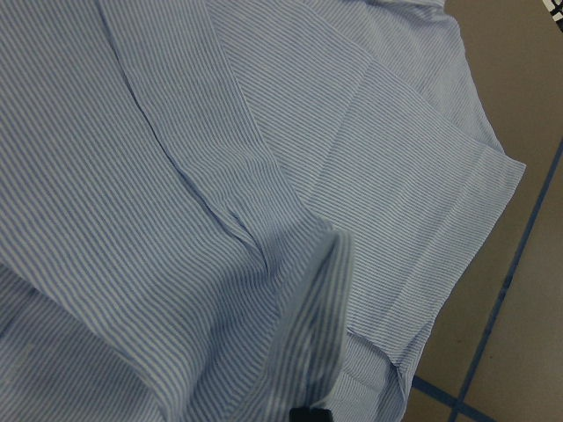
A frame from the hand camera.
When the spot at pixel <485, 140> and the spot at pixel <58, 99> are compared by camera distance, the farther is the spot at pixel <485, 140>.
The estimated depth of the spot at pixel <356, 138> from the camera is 30.4 cm.
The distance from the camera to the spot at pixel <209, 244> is 24.6 cm.
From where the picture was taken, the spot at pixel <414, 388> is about 34.8 cm away.
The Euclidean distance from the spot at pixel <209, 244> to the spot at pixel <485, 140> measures 28.5 cm.
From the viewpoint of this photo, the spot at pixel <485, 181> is 37.7 cm away.
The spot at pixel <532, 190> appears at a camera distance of 42.6 cm.
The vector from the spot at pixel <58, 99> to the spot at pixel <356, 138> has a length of 19.5 cm.
